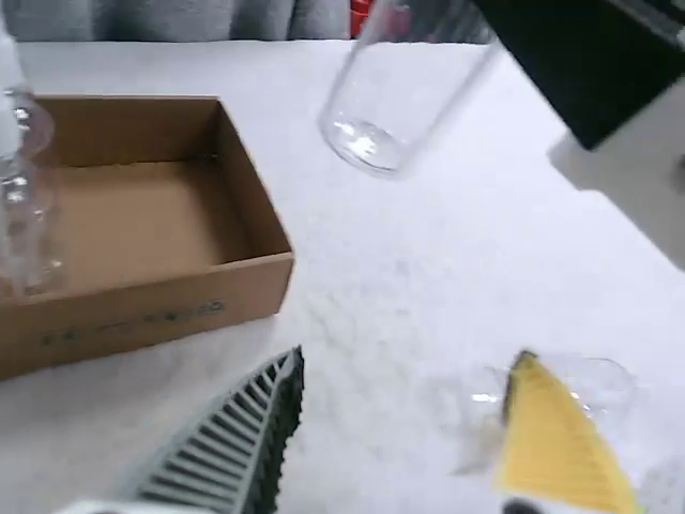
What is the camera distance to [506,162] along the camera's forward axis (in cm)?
46.6

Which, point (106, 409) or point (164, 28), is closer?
point (106, 409)

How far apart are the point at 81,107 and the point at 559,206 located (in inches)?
14.99

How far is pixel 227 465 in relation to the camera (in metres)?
0.084

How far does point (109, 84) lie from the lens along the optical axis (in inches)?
16.32

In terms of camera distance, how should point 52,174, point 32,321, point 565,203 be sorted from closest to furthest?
point 32,321, point 52,174, point 565,203

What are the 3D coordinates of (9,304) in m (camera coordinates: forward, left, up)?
(0.188, 0.130, -0.018)

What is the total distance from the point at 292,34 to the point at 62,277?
0.395 m

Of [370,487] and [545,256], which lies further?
[545,256]

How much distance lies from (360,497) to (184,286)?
13.1 centimetres

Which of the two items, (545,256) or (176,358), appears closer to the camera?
(176,358)

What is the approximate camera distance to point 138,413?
9.29 inches

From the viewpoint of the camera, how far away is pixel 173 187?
1.123 feet

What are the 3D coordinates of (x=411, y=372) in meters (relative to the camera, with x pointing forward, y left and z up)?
(0.286, -0.040, -0.067)

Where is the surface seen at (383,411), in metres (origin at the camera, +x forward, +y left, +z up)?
(0.265, -0.022, -0.084)

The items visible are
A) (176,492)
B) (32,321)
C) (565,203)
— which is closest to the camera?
(176,492)

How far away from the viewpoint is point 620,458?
0.275 metres

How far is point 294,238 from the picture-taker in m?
0.339

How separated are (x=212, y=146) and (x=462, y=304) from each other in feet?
0.711

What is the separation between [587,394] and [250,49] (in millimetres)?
439

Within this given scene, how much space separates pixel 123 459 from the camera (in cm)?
22.1

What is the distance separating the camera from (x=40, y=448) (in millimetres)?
217

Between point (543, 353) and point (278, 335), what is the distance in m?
0.173
